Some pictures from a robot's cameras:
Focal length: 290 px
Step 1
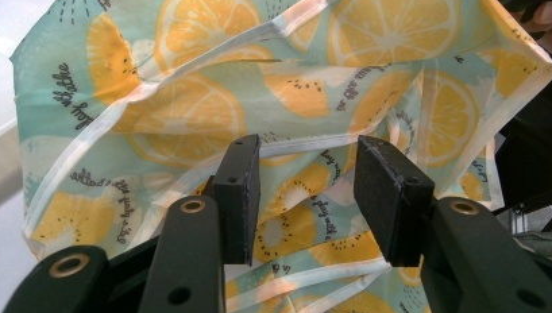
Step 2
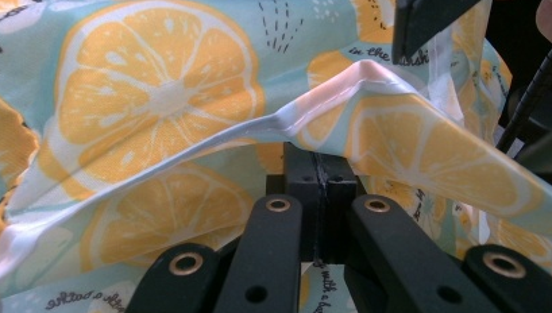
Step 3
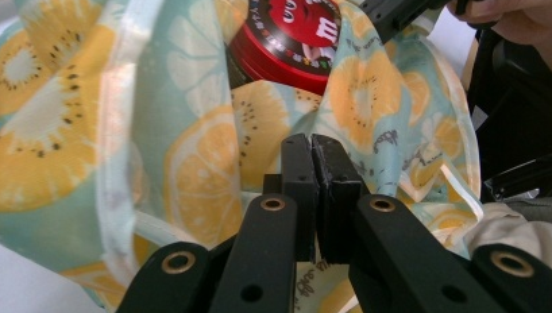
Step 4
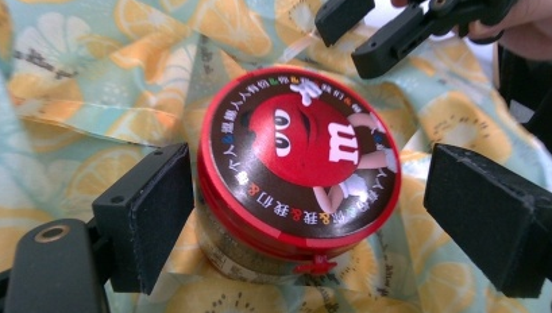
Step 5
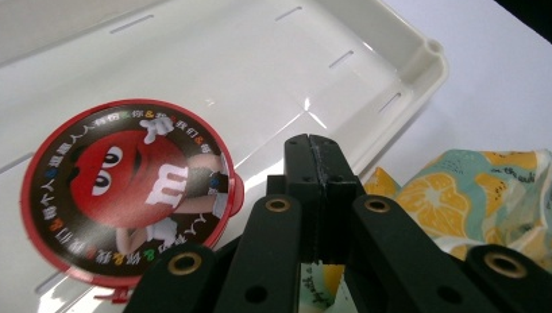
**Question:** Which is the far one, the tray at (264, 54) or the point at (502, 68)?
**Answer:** the point at (502, 68)

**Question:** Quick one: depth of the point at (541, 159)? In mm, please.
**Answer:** about 170mm

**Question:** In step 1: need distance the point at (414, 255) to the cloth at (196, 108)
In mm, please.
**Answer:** about 103mm

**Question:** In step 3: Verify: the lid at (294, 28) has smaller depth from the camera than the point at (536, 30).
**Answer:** yep

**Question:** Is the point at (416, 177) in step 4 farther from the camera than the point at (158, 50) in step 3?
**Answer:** yep

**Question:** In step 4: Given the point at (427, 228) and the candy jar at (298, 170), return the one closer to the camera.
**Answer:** the candy jar at (298, 170)

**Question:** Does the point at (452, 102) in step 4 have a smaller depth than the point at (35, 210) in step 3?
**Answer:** nope

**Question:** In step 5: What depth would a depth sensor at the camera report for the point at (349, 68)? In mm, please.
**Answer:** about 251mm

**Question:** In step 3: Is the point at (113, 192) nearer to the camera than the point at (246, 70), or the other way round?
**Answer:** the point at (113, 192)

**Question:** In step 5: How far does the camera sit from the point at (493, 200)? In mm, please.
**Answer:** about 148mm

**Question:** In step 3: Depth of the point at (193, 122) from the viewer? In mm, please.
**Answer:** about 91mm

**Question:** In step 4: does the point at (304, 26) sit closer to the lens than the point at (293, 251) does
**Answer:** nope

